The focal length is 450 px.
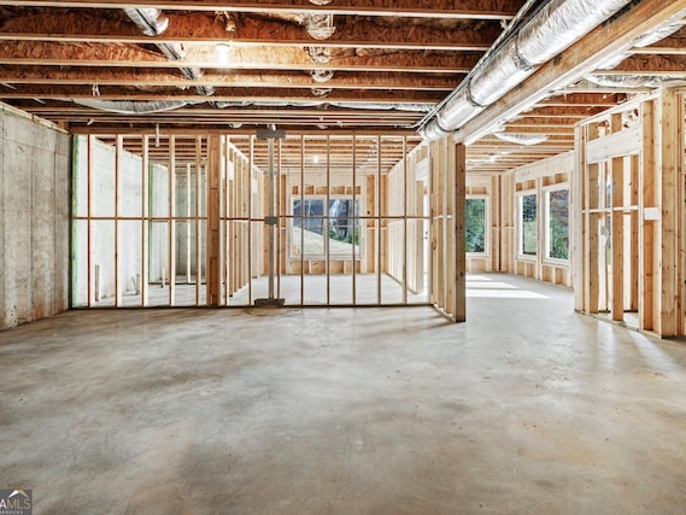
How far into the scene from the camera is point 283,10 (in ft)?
10.7

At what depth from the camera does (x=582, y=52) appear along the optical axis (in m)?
3.23

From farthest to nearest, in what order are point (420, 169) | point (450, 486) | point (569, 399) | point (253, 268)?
point (253, 268), point (420, 169), point (569, 399), point (450, 486)

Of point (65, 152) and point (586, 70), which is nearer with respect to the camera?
point (586, 70)

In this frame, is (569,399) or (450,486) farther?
(569,399)

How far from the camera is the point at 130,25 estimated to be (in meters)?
3.77

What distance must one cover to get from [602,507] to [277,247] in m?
6.39

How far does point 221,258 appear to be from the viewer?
7355 millimetres

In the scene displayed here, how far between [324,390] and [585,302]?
15.9 feet

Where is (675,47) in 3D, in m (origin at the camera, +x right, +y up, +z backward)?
(2.84, 1.79, -3.83)

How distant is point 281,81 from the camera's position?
4.94 m

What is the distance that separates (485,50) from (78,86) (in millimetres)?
4565

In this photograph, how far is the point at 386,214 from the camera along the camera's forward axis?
1190 centimetres

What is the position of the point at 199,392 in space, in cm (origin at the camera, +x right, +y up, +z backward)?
(-105, -99, -328)

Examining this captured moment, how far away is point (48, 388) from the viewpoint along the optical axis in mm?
3352

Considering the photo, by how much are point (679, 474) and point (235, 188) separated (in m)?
7.71

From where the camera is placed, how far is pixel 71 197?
6835mm

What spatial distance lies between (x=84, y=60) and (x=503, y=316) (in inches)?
227

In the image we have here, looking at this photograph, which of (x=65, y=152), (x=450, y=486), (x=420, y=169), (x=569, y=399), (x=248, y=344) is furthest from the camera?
(x=420, y=169)

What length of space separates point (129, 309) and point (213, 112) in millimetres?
3300

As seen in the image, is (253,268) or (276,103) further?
(253,268)

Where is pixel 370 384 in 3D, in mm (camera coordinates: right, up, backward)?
(214, -975, -3450)

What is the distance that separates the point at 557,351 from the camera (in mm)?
4446
